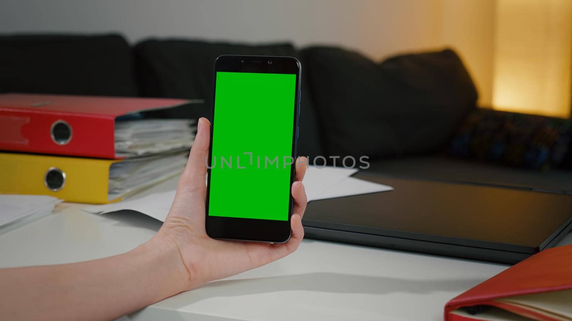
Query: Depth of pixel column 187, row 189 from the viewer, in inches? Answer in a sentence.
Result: Measured from the camera, pixel column 187, row 189 is 26.8 inches away.
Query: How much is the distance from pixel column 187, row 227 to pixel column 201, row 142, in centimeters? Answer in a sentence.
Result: Pixel column 187, row 227 and pixel column 201, row 142 sit about 7.0 centimeters from each other.
